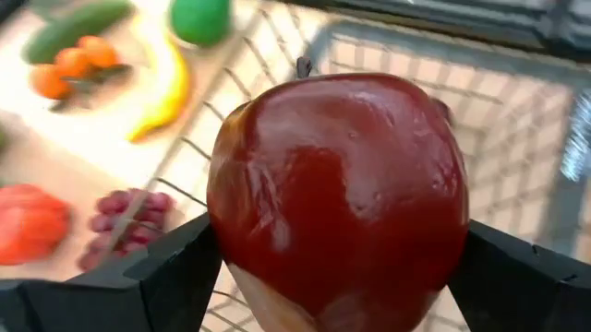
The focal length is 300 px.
Which way would a fan aimed from the green fruit near (199, 17) at the dark red apple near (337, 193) push the air, right or left as seen by the camera? Answer: right
Viewing this photo on a small screen that starts at the top and scrolls down, which of the green fruit near (199, 17) or the dark red apple comes into view last? Answer: the dark red apple
After a 90-degree clockwise rotation of the image, is the green fruit near (199, 17) positioned above or below the dark red apple? Answer: above
Which of the dark red apple or the green fruit near (199, 17) would a wiper moving upward from the image's bottom border reach sooner? Answer: the dark red apple
Suppose you list the objects from nearest to farthest relative to the camera. Is the dark red apple listed later than the green fruit near (199, 17)? Answer: no
